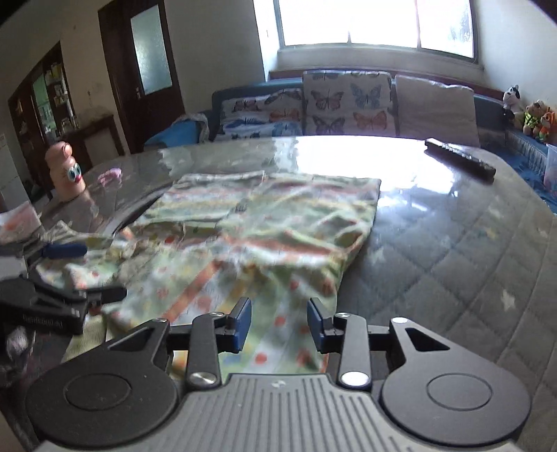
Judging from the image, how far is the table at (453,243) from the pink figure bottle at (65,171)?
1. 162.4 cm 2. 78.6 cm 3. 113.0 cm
2. 78.6 cm
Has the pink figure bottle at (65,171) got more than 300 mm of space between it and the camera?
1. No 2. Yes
2. Yes
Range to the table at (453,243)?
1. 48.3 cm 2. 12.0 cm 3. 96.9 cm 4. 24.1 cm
4. 24.1 cm
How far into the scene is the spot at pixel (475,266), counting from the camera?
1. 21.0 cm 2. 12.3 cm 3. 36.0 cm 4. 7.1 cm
1. 21.0 cm
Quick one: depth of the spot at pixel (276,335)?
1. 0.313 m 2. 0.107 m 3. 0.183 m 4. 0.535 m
3. 0.183 m
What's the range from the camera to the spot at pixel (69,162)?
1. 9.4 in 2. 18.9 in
2. 18.9 in
